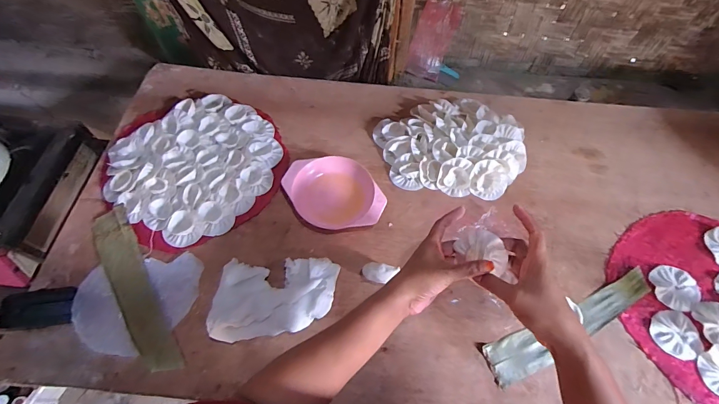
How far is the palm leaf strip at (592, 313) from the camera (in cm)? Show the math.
Endpoints: (489, 369), (649, 287)
Physical span ≈ 28.4 cm
Apparent span = √((649 - 489)² + (369 - 287)²) = 180 px
Focal length ≈ 350 px
Depth = focal length × physical span / apparent span = 350 × 28.4 / 180 = 55.2 cm
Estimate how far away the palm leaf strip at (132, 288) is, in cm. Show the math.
Endpoints: (104, 213), (167, 370)
Physical span ≈ 27.4 cm
Apparent span = √((167 - 104)² + (370 - 213)²) = 169 px
Depth = focal length × physical span / apparent span = 350 × 27.4 / 169 = 56.7 cm
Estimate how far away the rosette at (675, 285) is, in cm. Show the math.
Endpoints: (653, 292), (701, 292)
Physical span ≈ 7.8 cm
Apparent span = 701 - 653 = 48 px
Depth = focal length × physical span / apparent span = 350 × 7.8 / 48 = 56.9 cm
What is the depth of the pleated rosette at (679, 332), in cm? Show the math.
Endpoints: (650, 335), (699, 335)
Physical span ≈ 7.7 cm
Apparent span = 699 - 650 = 49 px
Depth = focal length × physical span / apparent span = 350 × 7.7 / 49 = 55.0 cm
